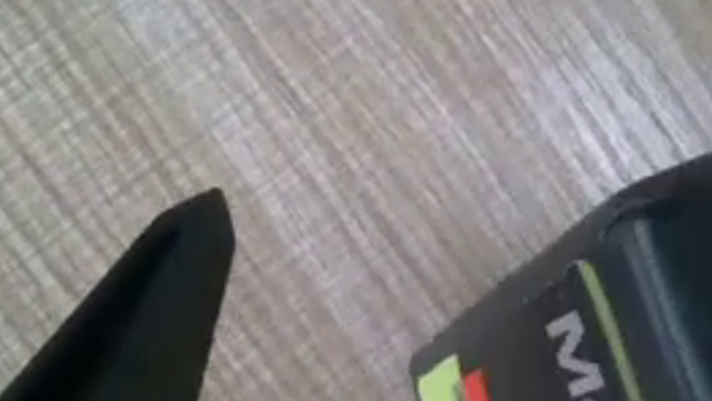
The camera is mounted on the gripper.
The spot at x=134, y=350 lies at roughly 10 centimeters from the camera.
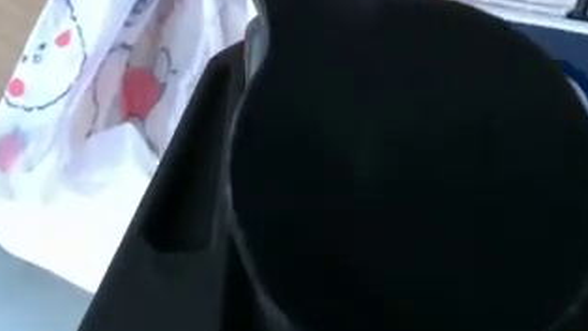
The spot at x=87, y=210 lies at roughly 36 centimeters from the camera.
